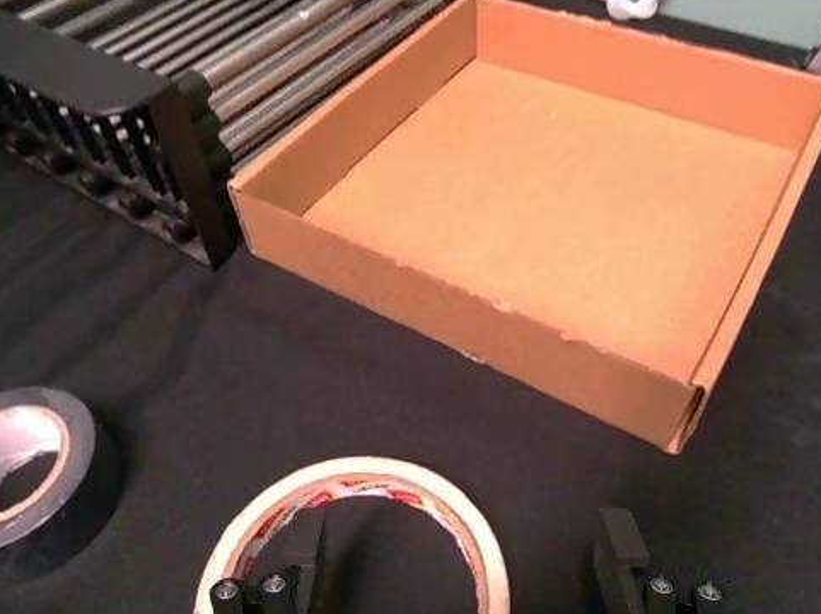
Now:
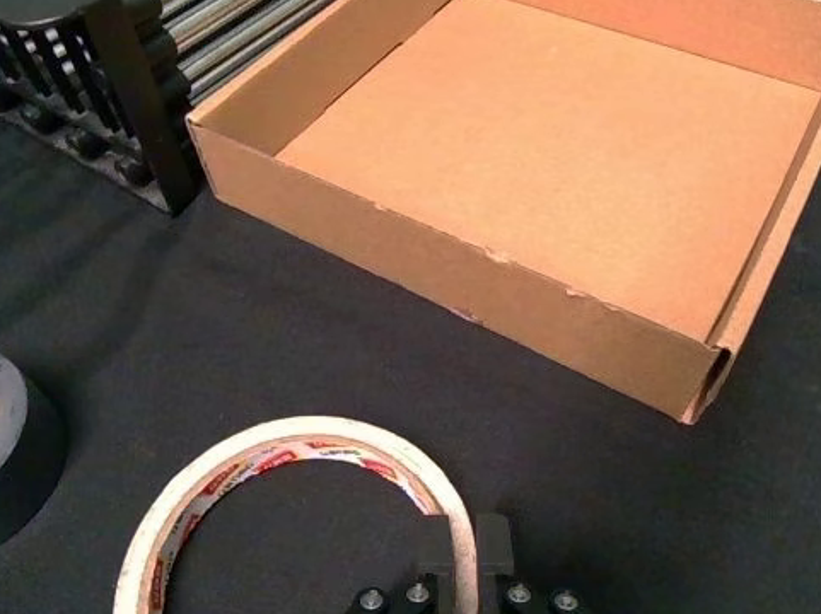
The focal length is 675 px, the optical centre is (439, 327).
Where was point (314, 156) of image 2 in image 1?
[339, 215]
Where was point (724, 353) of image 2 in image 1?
[699, 390]
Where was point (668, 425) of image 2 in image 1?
[655, 454]
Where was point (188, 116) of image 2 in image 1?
[230, 183]
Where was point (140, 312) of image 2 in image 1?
[186, 356]
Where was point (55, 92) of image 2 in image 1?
[109, 160]
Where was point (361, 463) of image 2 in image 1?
[389, 495]
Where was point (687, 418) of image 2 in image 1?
[672, 448]
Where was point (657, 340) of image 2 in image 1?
[643, 379]
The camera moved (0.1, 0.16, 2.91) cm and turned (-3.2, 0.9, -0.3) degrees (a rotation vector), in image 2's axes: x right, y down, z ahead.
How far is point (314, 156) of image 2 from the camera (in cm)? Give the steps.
In image 1: (339, 215)
Lens distortion: small
Without the rotation = (339, 215) rotated by (3.2, -0.9, 0.3) degrees = (328, 175)
Parallax in y = 175 - 156 = 19 px
Pixels from centre = 175 - 327 = -152 px
Depth = (focal length · move down - pixels from centre · move ahead) / parallax = (675 · 0.16 - (-152) · 2.91) / 19 = (108 - (-442.32)) / 19 = 550.32 / 19 = 29.0 cm
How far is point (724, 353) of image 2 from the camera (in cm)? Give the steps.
In image 1: (699, 390)
Lens distortion: small
Without the rotation = (699, 390) rotated by (3.2, -0.9, 0.3) degrees = (686, 353)
Parallax in x = 686 - 724 = -38 px
Pixels from centre = 686 - 439 = 247 px
Depth = (focal length · move right - pixels from centre · move ahead) / parallax = (675 · 0.1 - 247 · 2.91) / (-38) = (67.5 - 718.77) / (-38) = -651.27 / (-38) = 17.1 cm
